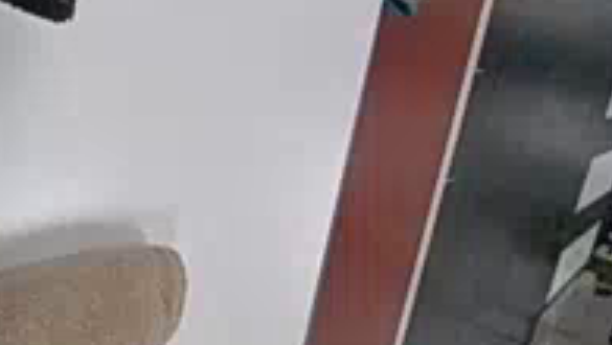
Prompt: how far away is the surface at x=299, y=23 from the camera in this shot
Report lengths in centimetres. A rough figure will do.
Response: 42 centimetres

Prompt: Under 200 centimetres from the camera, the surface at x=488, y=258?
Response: no

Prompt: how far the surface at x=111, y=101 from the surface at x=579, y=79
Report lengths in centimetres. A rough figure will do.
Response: 477 centimetres

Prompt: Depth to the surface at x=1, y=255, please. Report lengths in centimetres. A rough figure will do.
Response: 29 centimetres

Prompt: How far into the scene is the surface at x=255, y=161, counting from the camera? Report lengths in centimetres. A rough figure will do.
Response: 42 centimetres

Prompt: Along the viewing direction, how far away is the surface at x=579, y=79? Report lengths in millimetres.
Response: 4611 millimetres

